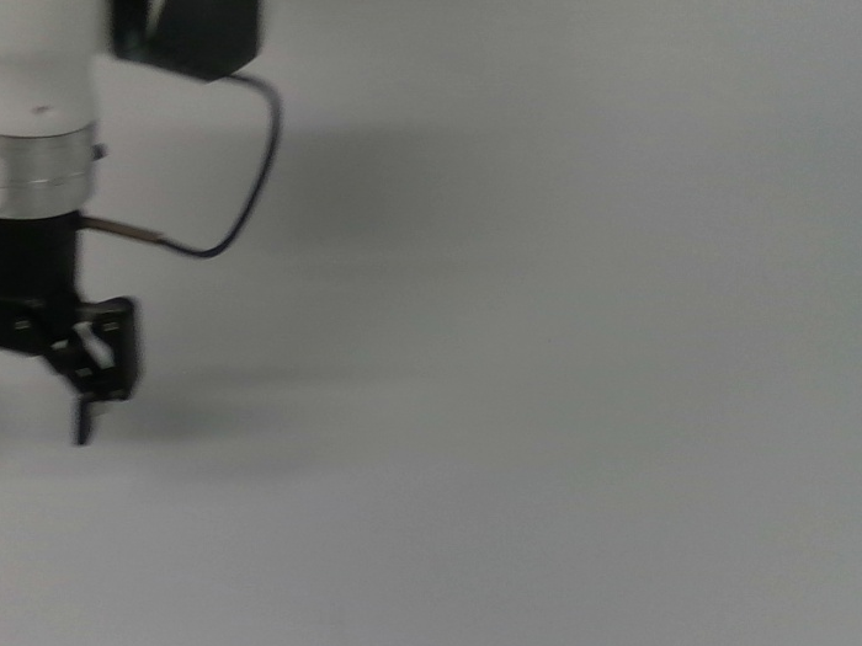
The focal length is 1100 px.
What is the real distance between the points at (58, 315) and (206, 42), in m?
0.17
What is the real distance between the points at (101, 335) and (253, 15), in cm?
19.9
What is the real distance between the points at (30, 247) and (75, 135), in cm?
6.8
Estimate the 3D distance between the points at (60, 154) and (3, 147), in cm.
2.8
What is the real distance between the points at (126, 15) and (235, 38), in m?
0.06
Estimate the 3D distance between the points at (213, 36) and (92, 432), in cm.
25.1
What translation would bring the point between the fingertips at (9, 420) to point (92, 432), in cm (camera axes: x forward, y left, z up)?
-1.1, -5.5, -0.7
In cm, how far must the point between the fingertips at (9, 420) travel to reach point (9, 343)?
6.8
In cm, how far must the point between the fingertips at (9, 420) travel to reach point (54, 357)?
7.9
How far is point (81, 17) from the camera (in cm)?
52.0
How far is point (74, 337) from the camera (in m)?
0.66
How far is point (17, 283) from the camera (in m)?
0.59
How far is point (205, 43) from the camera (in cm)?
60.1
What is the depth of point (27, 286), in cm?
59.4
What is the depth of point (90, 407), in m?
0.67
